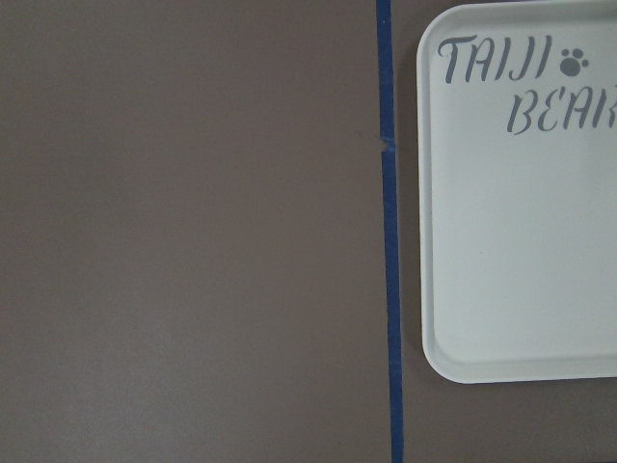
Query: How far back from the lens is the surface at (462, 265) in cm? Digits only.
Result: 33
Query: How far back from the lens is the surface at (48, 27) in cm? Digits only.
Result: 32
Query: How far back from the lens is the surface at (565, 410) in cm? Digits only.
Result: 35
